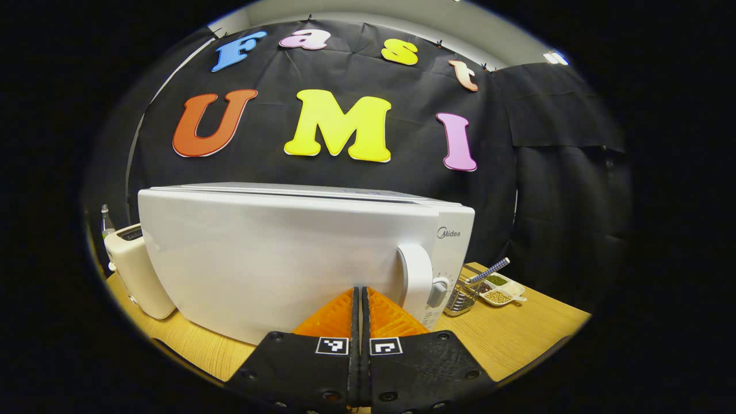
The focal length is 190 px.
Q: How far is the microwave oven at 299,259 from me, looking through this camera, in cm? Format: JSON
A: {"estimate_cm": 12.9}
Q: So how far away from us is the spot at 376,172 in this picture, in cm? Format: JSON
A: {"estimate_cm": 53.7}
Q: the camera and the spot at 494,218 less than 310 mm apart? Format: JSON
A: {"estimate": false}
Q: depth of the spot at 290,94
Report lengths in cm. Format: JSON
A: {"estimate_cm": 45.2}
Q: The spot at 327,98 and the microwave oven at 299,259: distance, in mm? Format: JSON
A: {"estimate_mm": 585}
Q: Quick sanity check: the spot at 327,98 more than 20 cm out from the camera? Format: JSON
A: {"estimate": true}
